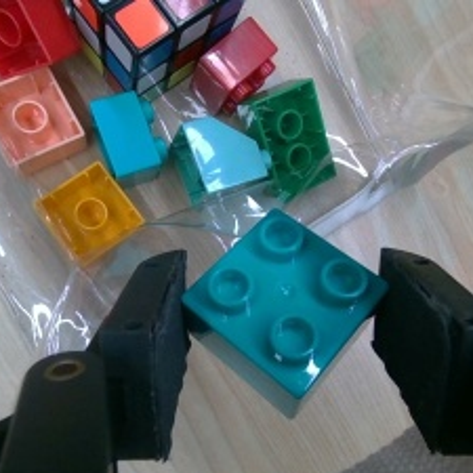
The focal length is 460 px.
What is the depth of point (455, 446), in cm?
7.3
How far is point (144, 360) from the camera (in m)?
0.068
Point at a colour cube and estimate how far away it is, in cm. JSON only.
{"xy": [148, 36], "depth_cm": 15.8}
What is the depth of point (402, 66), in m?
0.254
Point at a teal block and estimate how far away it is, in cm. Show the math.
Location: (135, 152)
Edge pixels: (101, 147), (150, 129)
Size in the image = √((150 - 101)² + (147 - 129)²) = 52 px
Actual size ≈ 2.1 cm
Depth = focal length · actual size / size in the image = 460 · 2.1 / 52 = 18.6 cm
